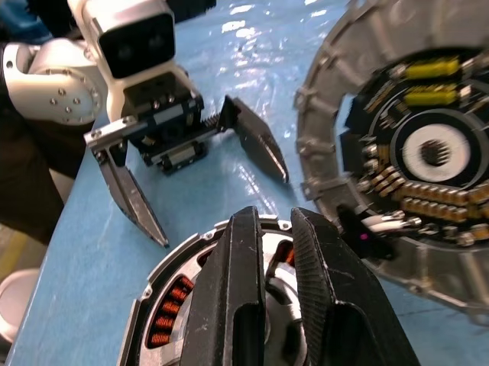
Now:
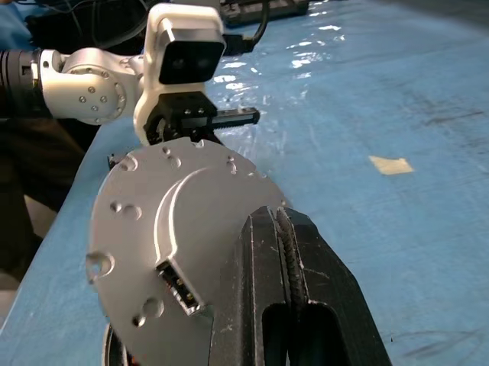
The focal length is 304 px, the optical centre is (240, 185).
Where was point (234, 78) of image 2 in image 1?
[244, 23]
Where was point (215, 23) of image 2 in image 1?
out of view
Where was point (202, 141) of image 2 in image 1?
moved
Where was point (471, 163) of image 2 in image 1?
out of view
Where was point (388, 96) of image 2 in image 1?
hidden
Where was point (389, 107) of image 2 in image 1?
hidden
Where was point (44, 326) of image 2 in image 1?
[68, 309]
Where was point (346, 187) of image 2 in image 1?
hidden
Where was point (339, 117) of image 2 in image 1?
hidden
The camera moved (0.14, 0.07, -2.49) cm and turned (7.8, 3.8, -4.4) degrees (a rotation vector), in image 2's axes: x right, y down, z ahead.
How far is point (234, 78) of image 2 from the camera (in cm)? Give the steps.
Same point in image 1: (244, 23)
Lens distortion: small
Corrected for the turn = (244, 23) rotated by (-7.8, -3.8, 4.4) degrees = (234, 73)
Shift in y = 73 − 78 = -5 px, too small to triangulate
Estimated depth ≈ 44.5 cm
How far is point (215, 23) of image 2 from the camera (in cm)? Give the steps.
Same point in image 1: out of view, so can't triangulate
Estimated depth ≈ 19.7 cm
